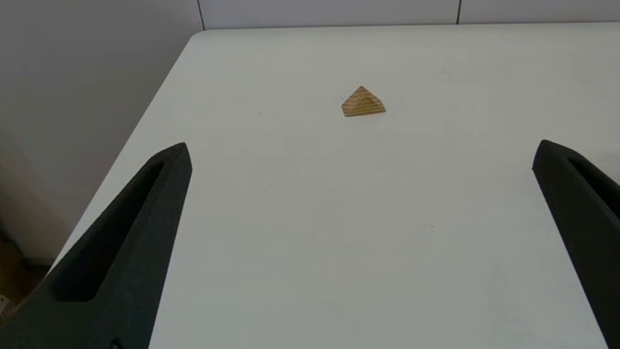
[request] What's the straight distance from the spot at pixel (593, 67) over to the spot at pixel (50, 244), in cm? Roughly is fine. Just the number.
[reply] 127
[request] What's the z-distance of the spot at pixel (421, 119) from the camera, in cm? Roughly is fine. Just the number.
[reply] 51
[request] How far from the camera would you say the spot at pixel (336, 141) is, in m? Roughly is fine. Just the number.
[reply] 0.49
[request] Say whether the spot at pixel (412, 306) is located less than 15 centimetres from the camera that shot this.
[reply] no
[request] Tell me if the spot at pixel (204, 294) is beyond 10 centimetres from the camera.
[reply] yes
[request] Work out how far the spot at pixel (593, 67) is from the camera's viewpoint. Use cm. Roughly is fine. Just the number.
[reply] 58
